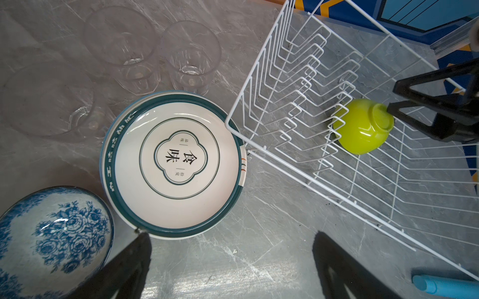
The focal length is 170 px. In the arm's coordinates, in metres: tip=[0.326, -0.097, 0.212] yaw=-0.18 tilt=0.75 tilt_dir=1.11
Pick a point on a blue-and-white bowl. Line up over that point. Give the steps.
Blue-and-white bowl: pixel (52, 233)
Going straight down, the gripper lands at: (204, 212)
Offset right in the picture ≈ -0.195 m
Offset up in the picture ≈ -0.022 m
Picture right, in the arm's axes = (cos(yaw), sin(yaw)) = (cos(-0.18), sin(-0.18)) = (0.984, -0.179)
Picture up, in the arm's axes = (-sin(yaw), cos(yaw)) = (0.179, 0.984)
Move = offset right × picture right + offset up × picture up = -0.195 × (0.984, -0.179) + (-0.022) × (0.179, 0.984) = (-0.196, 0.013) m
New position = tip + move = (0.326, -0.097) + (-0.196, 0.013) = (0.130, -0.084) m
Distance to move = √((-0.196)² + 0.013²) = 0.196 m
Already lined up (within 0.02 m)? 0.196 ≥ 0.02, so no
